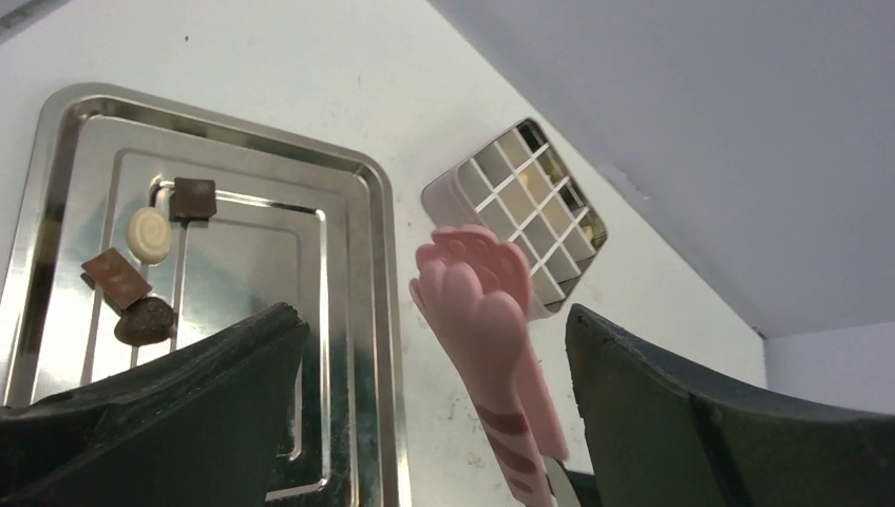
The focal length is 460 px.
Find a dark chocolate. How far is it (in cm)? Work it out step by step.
Pixel: (144, 327)
Edge pixels: (140, 300), (148, 343)
Span in pixels = √((148 − 140)² + (343 − 300)²) = 44 px
True span ≈ 2.8 cm
Distance from the camera = focal length × true span / span in pixels = 460 × 2.8 / 44 = 29.3 cm
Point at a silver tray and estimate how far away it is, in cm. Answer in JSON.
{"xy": [293, 245], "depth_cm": 37.6}
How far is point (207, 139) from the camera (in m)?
0.357
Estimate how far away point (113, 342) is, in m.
0.284
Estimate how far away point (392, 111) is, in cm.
48.7
